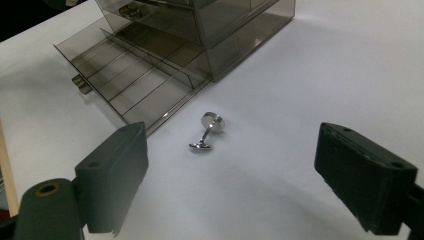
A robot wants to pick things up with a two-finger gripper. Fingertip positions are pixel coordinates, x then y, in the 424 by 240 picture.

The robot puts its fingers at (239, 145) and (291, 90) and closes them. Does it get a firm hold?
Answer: No

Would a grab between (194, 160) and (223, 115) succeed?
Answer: Yes

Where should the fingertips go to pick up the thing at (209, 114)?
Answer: [[208, 175], [216, 101]]

